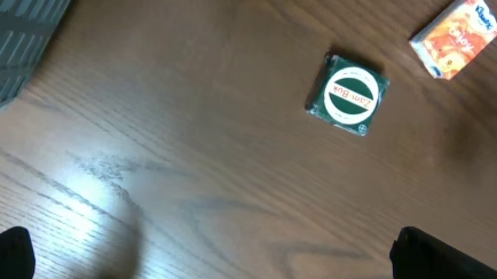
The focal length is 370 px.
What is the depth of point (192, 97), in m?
0.376
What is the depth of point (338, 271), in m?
0.414
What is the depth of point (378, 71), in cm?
38.9
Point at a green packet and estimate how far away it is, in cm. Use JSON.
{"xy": [348, 94], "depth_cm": 36.2}
